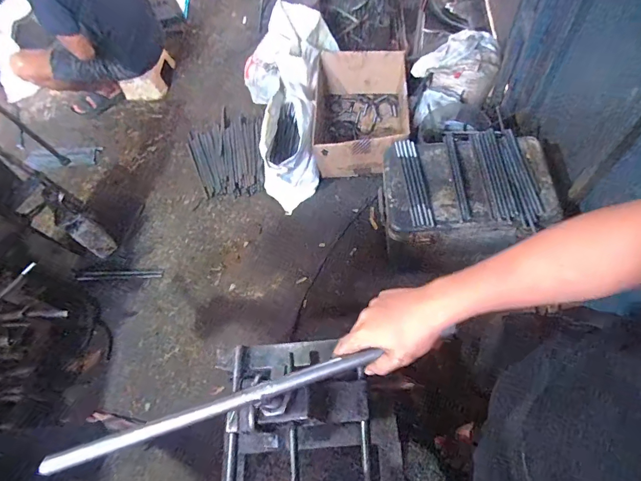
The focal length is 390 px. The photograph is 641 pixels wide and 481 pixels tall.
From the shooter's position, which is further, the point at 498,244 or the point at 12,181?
the point at 12,181

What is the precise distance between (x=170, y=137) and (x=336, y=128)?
0.812 m

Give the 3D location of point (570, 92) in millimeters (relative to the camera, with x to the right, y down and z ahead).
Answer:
(839, -496, 1258)

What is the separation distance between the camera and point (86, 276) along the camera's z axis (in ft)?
5.037

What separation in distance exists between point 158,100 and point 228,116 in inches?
15.54

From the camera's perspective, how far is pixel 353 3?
6.628 feet

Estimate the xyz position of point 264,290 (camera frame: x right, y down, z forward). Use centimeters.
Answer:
(-20.8, 19.0, 149.9)

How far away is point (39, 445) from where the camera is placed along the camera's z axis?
1.268 m

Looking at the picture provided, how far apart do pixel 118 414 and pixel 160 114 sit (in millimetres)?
1384

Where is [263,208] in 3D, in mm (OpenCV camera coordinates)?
(-234, -135, 1656)

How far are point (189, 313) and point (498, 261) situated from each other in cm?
134.1

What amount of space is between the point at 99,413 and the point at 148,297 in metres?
0.424

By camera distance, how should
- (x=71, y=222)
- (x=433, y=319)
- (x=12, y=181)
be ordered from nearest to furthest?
1. (x=433, y=319)
2. (x=12, y=181)
3. (x=71, y=222)

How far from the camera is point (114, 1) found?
1732 millimetres

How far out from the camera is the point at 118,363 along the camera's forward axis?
147.2cm

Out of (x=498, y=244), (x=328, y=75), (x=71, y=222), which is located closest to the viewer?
(x=498, y=244)

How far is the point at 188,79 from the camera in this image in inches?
84.53

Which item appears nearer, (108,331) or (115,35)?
(108,331)

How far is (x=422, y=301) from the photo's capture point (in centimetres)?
41.9

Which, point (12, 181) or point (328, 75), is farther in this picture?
point (328, 75)

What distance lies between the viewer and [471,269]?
411 millimetres

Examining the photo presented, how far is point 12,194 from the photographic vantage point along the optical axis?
133.7 centimetres

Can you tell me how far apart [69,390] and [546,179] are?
5.521 feet
